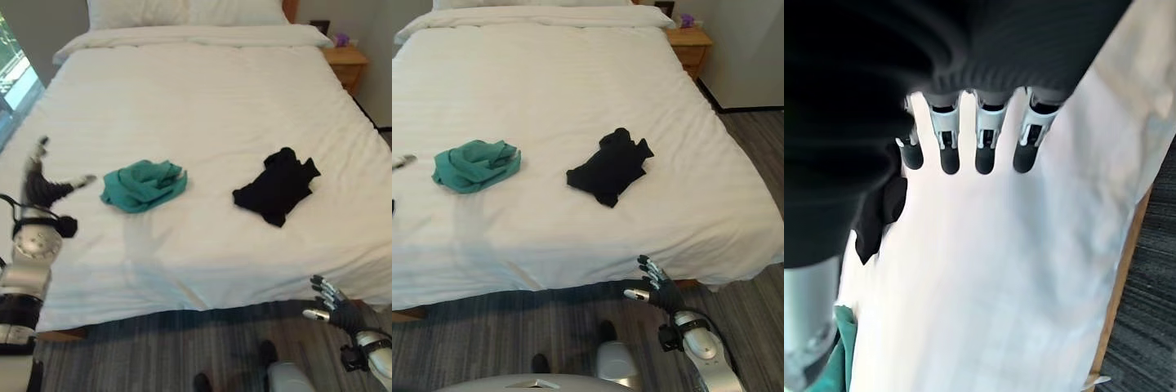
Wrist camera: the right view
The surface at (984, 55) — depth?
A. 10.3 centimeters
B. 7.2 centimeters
B
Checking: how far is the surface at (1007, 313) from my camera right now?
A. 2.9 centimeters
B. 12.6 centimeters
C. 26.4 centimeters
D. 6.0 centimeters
C
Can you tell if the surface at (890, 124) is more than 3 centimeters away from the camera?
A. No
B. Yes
B
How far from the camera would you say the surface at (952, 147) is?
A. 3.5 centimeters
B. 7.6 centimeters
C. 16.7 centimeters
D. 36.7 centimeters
C
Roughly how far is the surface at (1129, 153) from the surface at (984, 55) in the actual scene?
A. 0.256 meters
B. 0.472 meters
A
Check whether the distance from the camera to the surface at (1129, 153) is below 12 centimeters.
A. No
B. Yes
A
